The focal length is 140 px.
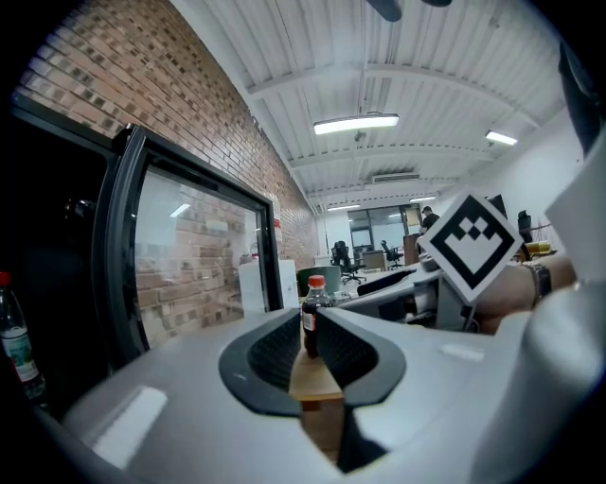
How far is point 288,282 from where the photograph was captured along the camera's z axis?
850 mm

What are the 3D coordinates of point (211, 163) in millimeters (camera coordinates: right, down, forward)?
(-586, -473, 731)

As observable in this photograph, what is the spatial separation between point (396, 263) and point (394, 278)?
4.820 m

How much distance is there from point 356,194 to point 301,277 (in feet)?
10.429

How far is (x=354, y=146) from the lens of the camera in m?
2.536

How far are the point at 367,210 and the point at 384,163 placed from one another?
5.172ft

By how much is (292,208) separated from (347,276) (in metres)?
2.315

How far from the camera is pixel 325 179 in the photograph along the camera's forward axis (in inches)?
144.70

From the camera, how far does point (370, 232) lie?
4.211 metres

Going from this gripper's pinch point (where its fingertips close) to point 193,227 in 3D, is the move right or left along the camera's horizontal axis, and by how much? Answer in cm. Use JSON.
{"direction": "left", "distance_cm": 20.4}

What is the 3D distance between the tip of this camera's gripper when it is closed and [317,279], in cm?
14.3

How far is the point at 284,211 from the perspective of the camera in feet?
6.678

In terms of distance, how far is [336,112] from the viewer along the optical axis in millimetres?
1734

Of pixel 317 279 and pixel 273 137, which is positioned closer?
pixel 317 279

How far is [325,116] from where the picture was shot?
71.14 inches

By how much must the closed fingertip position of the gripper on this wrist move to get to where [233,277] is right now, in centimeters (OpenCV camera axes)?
(-16.9, 3.1, 18.1)

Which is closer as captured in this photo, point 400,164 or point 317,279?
point 317,279

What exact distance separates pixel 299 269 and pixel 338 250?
164.4 cm

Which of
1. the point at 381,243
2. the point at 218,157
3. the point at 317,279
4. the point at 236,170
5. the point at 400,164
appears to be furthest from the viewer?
the point at 381,243

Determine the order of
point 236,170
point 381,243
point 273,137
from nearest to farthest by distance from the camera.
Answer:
point 236,170
point 273,137
point 381,243

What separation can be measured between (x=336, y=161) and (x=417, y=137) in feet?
5.852

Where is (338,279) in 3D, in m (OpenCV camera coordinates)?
(0.504, 0.632, 2.170)

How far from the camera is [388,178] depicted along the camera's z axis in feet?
11.015

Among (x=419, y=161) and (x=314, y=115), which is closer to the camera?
(x=314, y=115)

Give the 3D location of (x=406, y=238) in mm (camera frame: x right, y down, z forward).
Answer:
(2293, -11, 2893)

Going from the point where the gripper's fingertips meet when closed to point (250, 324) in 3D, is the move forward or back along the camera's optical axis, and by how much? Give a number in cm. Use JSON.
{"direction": "back", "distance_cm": 3.4}

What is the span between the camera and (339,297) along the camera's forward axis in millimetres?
1349
